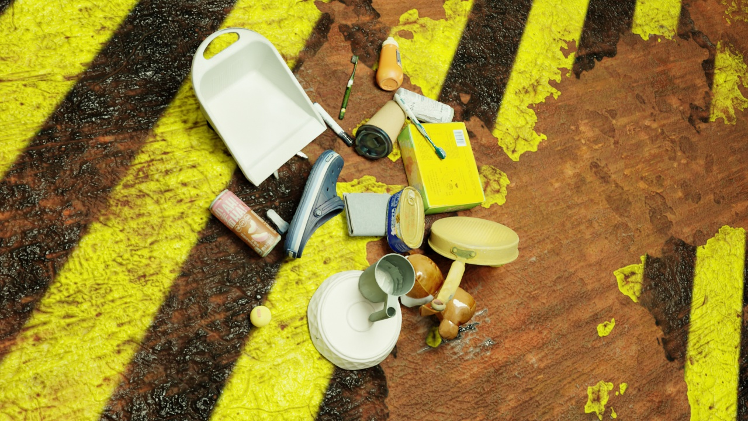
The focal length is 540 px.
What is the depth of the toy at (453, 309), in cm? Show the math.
Endpoints: (407, 257), (472, 316)
True span ≈ 18.9 cm
Span in pixels = sqrt((472 - 407)^2 + (316 - 257)^2) = 88 px
Depth = focal length * true span / span in pixels = 540 * 18.9 / 88 = 116.0 cm
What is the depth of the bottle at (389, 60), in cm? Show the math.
Endpoints: (389, 36), (389, 90)
True span ≈ 13.5 cm
Span in pixels = 90 - 36 = 54 px
Depth = focal length * true span / span in pixels = 540 * 13.5 / 54 = 135.0 cm
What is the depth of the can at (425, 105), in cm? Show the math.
Endpoints: (396, 94), (453, 116)
True span ≈ 15.1 cm
Span in pixels = sqrt((453 - 396)^2 + (116 - 94)^2) = 61 px
Depth = focal length * true span / span in pixels = 540 * 15.1 / 61 = 133.7 cm
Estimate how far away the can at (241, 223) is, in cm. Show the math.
Endpoints: (216, 197), (273, 248)
True span ≈ 15.3 cm
Span in pixels = sqrt((273 - 216)^2 + (248 - 197)^2) = 76 px
Depth = focal length * true span / span in pixels = 540 * 15.3 / 76 = 108.7 cm
